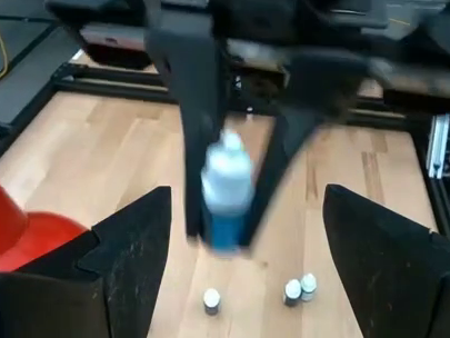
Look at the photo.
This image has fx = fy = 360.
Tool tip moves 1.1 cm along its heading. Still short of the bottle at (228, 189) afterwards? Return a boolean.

True

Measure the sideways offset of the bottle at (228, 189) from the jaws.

0.6 cm left.

